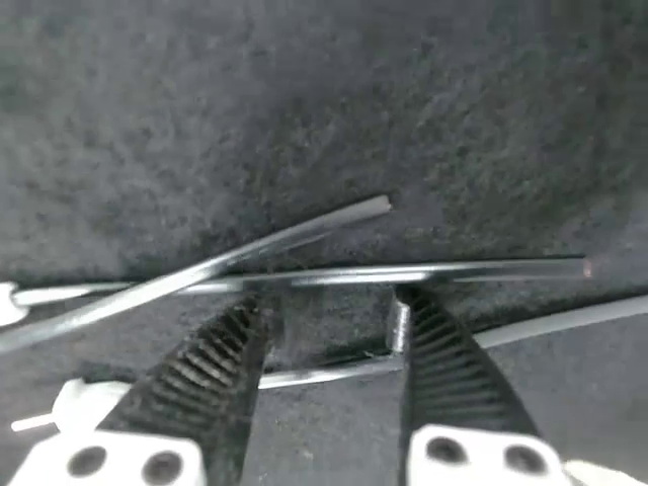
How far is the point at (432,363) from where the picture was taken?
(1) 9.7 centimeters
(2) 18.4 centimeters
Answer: 1
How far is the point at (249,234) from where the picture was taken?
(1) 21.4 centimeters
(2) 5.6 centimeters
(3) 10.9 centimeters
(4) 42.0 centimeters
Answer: 3
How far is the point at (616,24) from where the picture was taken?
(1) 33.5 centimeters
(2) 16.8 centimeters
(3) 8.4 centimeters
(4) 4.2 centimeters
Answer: 3
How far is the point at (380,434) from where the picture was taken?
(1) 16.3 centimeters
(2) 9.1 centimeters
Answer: 1
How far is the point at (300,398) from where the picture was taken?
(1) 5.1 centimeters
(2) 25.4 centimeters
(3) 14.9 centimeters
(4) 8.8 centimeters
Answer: 3
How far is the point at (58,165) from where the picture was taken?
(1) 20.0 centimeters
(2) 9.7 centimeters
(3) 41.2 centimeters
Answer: 2
